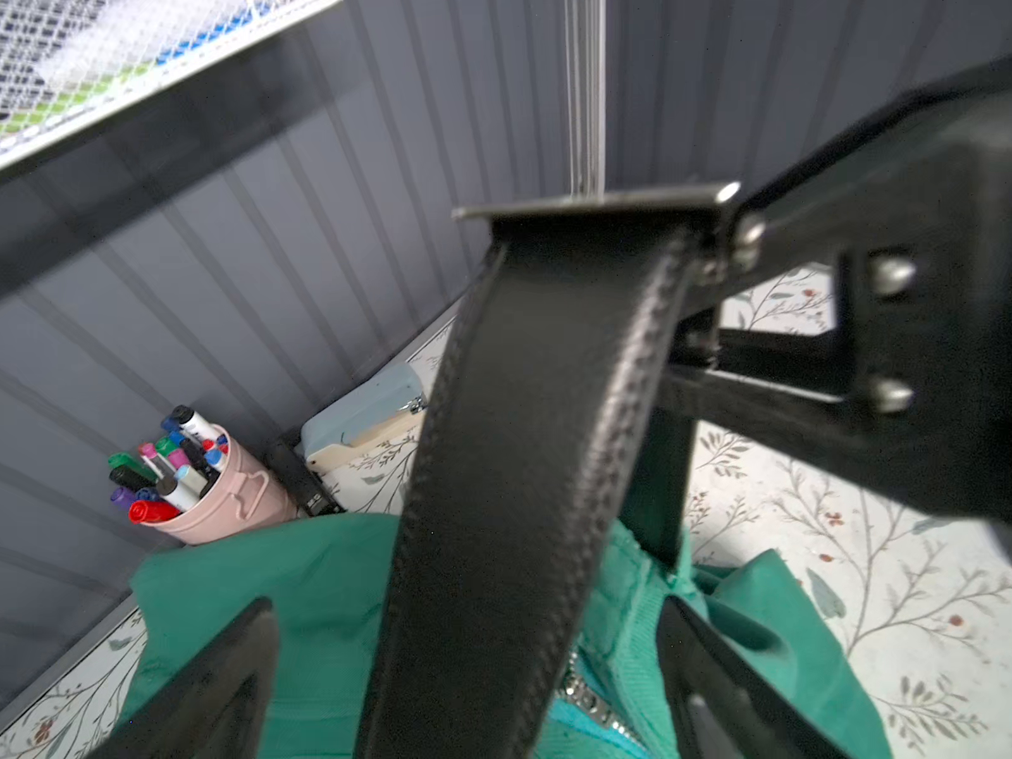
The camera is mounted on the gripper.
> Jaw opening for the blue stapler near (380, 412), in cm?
Just about 6.5 centimeters.
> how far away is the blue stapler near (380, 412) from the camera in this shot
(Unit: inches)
Its depth is about 18.0 inches.
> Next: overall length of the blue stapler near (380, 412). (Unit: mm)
Roughly 146 millimeters.
